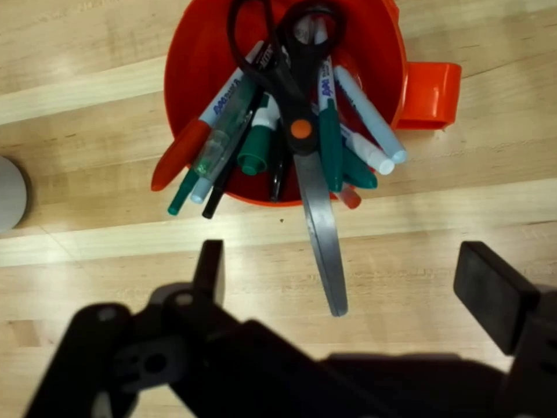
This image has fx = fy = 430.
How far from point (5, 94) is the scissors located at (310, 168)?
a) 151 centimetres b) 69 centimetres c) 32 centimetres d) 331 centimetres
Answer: c
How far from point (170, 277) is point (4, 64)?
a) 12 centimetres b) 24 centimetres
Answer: b
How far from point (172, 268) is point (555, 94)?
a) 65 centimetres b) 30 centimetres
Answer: b
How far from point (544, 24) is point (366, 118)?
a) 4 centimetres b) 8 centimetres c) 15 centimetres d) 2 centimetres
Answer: c
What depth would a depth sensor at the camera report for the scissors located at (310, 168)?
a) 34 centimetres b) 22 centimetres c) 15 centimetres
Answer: b
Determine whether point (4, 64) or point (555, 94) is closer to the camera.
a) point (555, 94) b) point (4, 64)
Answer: a
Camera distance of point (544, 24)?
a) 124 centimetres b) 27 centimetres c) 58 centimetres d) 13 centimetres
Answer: b
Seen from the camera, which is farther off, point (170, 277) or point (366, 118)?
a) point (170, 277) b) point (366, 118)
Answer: a
